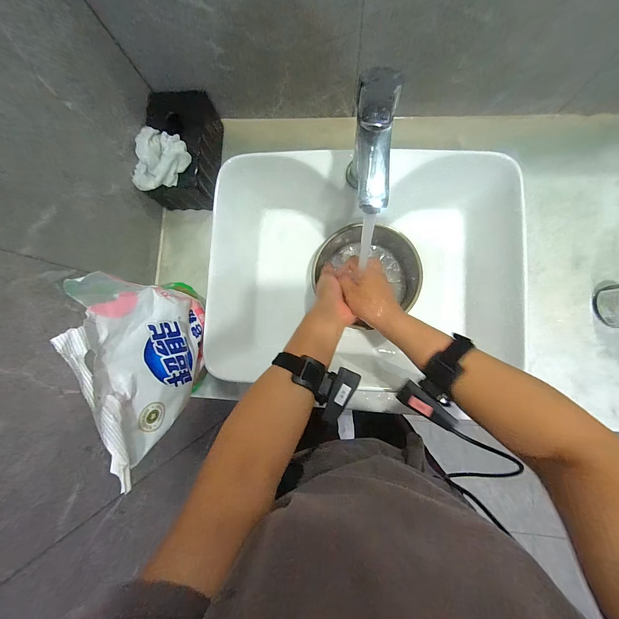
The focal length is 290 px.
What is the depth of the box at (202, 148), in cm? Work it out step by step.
Edge pixels: (185, 90), (185, 210)
True size: about 24.0 cm
Size in the image = 210 - 90 = 120 px
Distance from the camera = focal length * true size / size in the image = 290 * 24.0 / 120 = 58.0 cm
